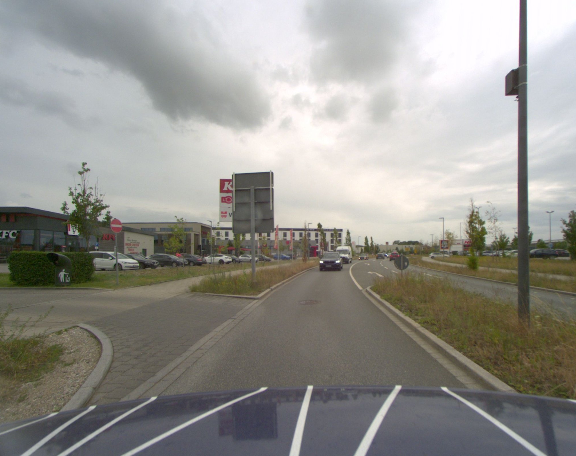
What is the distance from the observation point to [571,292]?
8.71m

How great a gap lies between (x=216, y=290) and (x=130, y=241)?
47.5m

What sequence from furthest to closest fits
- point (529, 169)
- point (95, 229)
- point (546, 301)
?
point (95, 229) → point (546, 301) → point (529, 169)

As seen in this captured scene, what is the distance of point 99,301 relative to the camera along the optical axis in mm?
8983

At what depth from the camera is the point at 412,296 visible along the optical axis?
23.1 ft

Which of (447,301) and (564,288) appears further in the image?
(564,288)

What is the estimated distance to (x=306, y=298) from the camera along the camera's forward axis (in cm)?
930

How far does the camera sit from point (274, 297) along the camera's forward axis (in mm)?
9854

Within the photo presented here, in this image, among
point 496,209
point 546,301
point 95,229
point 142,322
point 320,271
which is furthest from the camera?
point 496,209

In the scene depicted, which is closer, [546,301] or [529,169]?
[529,169]

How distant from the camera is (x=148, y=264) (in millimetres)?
25343

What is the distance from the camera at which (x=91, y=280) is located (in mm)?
13681

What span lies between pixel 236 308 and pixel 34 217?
130 ft

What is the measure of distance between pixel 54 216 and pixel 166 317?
3961 centimetres

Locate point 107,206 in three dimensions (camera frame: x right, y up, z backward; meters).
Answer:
(-9.10, 1.03, -14.44)

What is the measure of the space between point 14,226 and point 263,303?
4135cm

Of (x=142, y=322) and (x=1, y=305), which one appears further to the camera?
(x=1, y=305)

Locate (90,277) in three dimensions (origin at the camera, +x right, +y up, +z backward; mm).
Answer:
(-9546, -2481, -13532)

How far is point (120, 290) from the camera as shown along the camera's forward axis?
11240 mm

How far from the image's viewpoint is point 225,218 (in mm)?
65733

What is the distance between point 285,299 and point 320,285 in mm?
3732

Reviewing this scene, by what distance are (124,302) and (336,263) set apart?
16687mm

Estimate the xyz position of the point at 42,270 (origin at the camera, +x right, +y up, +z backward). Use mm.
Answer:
(-10036, -1841, -11623)
